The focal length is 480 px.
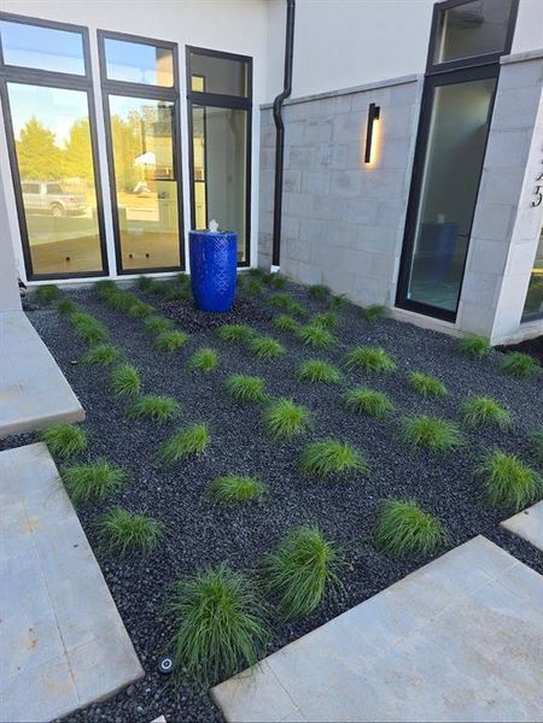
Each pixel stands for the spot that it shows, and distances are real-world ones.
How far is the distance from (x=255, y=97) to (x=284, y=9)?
104 cm

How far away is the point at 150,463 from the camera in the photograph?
2490 mm

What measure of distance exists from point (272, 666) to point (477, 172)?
4.34 meters

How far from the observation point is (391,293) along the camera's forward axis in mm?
5207

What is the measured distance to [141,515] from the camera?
210 cm

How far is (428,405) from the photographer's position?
3250mm

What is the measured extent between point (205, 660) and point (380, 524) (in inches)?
37.0

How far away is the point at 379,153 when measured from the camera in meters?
5.00

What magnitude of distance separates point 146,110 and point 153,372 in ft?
13.1

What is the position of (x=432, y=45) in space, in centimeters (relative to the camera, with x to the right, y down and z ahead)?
(147, -289, 433)

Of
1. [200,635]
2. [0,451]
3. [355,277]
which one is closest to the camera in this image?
[200,635]

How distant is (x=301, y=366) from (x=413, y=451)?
1203 mm

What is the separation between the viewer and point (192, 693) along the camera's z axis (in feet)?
4.54

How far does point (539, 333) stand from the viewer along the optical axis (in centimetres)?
474

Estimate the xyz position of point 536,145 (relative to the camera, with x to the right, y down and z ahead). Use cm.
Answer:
(209, -171, 375)

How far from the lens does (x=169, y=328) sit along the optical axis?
178 inches

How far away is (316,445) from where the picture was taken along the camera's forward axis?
8.47ft

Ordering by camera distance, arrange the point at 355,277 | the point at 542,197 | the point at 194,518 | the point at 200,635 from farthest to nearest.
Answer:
1. the point at 355,277
2. the point at 542,197
3. the point at 194,518
4. the point at 200,635

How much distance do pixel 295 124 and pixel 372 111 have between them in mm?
1415

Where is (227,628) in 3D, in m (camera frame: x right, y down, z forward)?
(-0.14, 0.86, 1.52)

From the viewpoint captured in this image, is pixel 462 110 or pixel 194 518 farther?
pixel 462 110

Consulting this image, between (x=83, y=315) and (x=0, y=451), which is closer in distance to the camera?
(x=0, y=451)

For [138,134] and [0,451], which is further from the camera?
[138,134]
